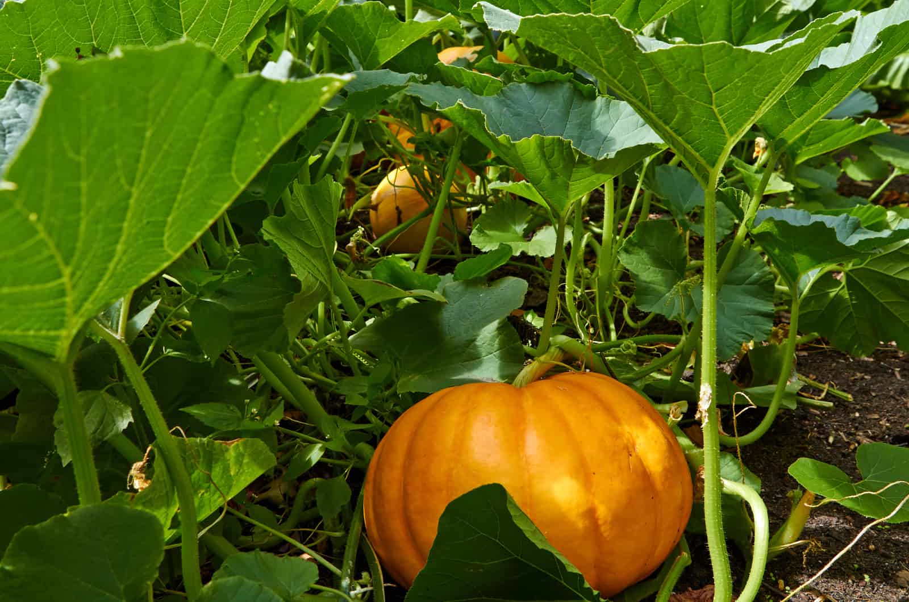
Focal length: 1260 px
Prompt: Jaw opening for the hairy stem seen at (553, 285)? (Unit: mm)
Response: 10

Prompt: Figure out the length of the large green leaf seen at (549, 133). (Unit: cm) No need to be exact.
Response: 28

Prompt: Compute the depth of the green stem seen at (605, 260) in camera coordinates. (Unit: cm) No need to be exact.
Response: 177

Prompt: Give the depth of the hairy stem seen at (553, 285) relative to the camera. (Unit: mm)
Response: 1395

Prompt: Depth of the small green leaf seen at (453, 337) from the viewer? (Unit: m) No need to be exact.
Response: 1.47

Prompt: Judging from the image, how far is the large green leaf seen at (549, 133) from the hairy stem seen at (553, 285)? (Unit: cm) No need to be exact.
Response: 18

